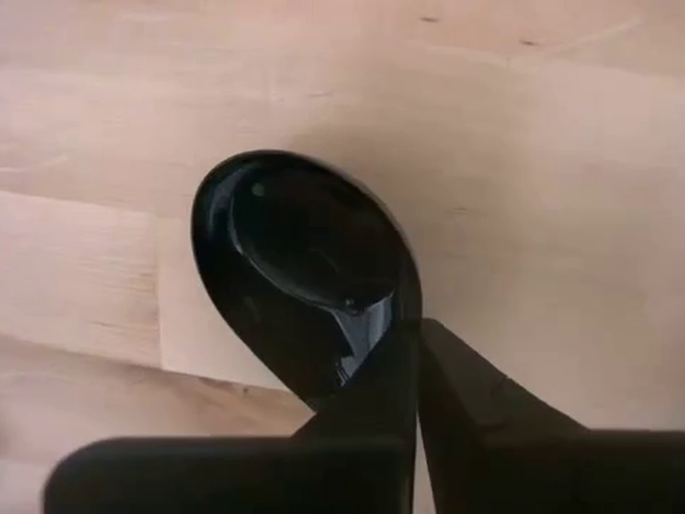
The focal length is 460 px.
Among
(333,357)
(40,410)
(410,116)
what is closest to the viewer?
(410,116)

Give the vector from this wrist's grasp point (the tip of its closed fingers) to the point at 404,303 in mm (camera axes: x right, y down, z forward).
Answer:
(-2, -8, 4)

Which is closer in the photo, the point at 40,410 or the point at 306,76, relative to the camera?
the point at 306,76

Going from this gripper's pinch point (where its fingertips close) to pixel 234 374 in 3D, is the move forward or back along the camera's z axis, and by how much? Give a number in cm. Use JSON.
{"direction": "forward", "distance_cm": 2.1}

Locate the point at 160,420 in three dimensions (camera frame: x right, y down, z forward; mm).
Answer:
(-53, 48, 138)

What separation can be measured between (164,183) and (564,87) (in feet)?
0.302

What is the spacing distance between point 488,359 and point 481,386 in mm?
48

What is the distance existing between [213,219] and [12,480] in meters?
0.121

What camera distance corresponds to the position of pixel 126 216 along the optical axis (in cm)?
11.8

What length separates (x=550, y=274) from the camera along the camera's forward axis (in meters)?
0.106

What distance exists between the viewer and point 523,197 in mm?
101

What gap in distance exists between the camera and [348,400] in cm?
6.6

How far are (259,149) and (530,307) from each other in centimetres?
7.4

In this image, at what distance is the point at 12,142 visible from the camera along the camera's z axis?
11.6 centimetres

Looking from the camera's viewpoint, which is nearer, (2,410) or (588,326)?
(588,326)

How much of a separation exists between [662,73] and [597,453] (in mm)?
87

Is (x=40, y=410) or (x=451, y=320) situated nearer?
(x=451, y=320)

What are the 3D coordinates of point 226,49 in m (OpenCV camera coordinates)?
(-0.025, -0.044, 0.101)

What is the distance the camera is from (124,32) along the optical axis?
0.338ft

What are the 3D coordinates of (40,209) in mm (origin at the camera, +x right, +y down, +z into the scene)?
(-76, -12, 121)

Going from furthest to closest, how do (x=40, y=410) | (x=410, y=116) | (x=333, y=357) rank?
1. (x=40, y=410)
2. (x=333, y=357)
3. (x=410, y=116)

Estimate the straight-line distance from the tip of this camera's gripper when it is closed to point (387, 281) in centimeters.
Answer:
1.5

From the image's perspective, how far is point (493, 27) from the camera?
91mm

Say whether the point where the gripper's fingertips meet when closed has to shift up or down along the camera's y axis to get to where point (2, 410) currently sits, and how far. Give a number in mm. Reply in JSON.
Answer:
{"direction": "down", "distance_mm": 28}

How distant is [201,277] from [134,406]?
5.0 cm

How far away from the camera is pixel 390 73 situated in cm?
9.7

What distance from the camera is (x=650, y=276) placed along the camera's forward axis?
0.335 feet
